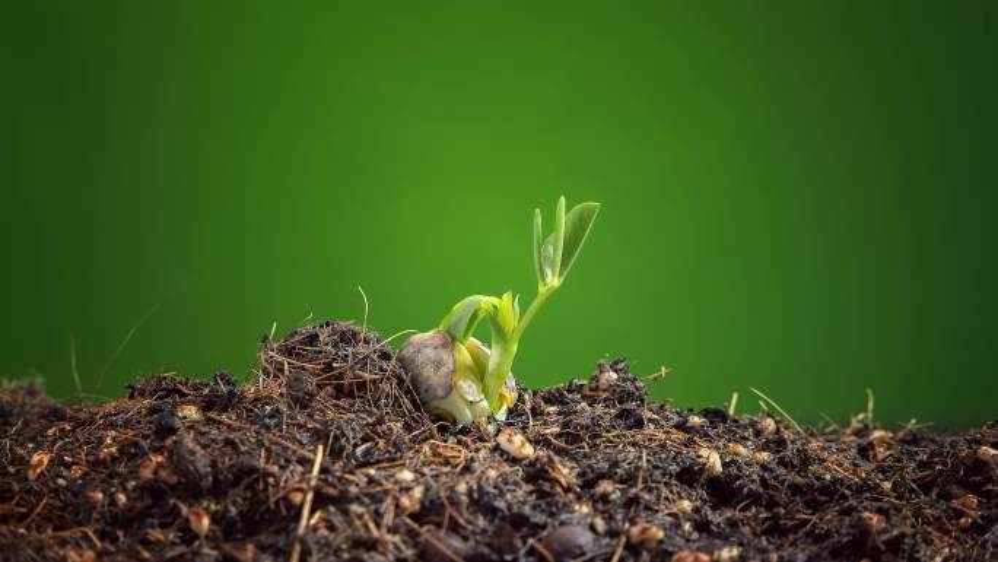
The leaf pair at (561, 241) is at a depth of eleven inches.
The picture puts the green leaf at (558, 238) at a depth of eleven inches.
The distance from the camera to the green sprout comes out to eleven inches.
